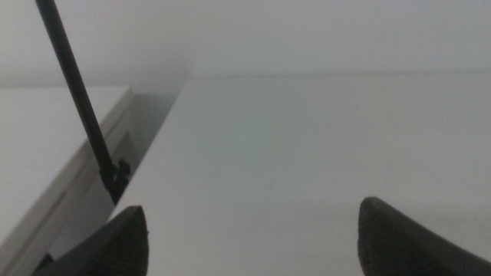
Q1. Exercise: find the lateral displacement from the fingertips to the thin black rod at (x=77, y=100). Reply in plain English.
A1. The left/right gap between the gripper fingers and the thin black rod at (x=77, y=100) measures 0.224 m to the left.

Q2. How far away along the pointing direction is the thin black rod at (x=77, y=100) from the gripper fingertips? Reply in plain English.
A2. Along where the gripper points, the separation between its tips and the thin black rod at (x=77, y=100) is 0.346 m.

